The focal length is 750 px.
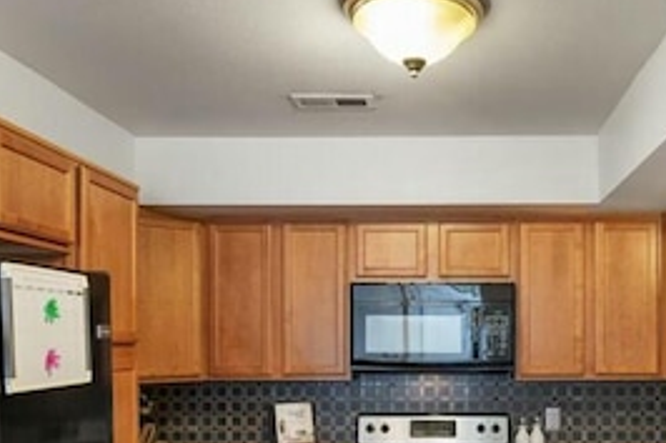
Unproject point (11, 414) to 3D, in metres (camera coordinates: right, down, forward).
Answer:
(-0.69, 0.43, 1.73)

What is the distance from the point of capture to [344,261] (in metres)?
3.62

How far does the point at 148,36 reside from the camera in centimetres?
247

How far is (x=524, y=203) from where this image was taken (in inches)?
130

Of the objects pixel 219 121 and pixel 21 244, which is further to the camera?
pixel 219 121

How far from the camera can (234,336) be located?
3.66 metres

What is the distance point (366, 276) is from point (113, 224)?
1.20 meters

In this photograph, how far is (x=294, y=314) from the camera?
3624mm

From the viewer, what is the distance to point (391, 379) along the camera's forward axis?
375cm

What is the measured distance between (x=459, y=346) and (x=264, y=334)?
93 centimetres

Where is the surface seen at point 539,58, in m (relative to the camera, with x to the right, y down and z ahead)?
(0.67, -0.51, 2.44)

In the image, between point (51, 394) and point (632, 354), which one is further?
point (632, 354)

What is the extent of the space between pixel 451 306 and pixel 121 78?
1.62m

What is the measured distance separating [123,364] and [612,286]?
7.07 feet

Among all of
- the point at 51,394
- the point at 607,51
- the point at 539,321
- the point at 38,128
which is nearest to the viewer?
the point at 51,394

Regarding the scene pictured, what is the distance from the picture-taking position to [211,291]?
371 centimetres

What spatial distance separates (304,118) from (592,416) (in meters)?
2.01

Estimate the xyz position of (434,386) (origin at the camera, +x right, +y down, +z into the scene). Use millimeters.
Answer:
(518, 841, 3706)

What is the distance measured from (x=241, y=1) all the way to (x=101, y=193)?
0.95 metres

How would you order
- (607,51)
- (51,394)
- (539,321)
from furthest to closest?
(539,321)
(607,51)
(51,394)

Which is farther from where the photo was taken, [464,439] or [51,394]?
[464,439]

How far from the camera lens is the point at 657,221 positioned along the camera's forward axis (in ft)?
11.2

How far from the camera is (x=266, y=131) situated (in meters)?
3.43
